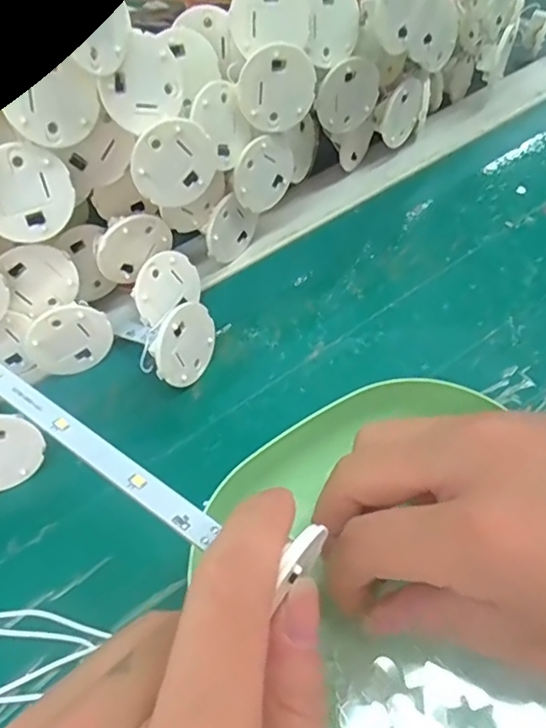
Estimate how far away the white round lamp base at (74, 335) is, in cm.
27.0
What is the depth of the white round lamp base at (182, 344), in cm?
26.5
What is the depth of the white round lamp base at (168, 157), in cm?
25.7
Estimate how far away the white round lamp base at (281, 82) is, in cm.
27.3
